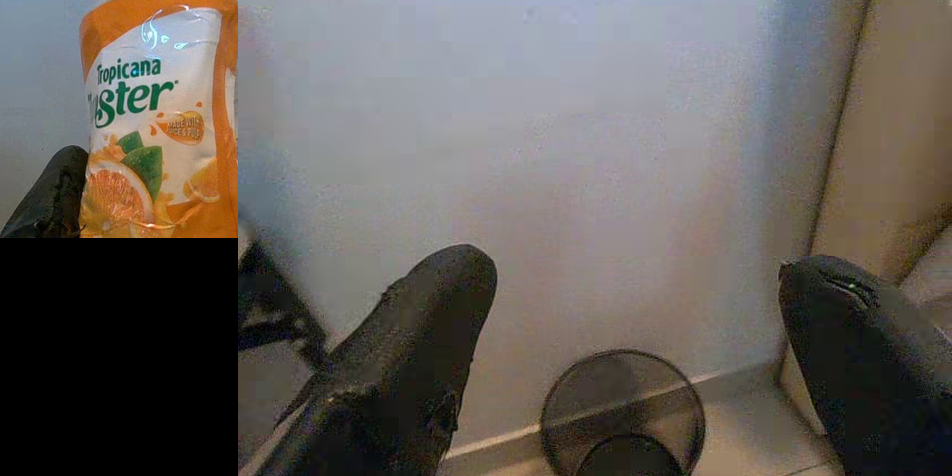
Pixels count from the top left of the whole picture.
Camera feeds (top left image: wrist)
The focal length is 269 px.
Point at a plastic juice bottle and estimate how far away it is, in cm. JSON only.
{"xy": [164, 146], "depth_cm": 6.5}
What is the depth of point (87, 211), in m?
0.069
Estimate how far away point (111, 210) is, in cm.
6.6
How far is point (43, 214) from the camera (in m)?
0.062
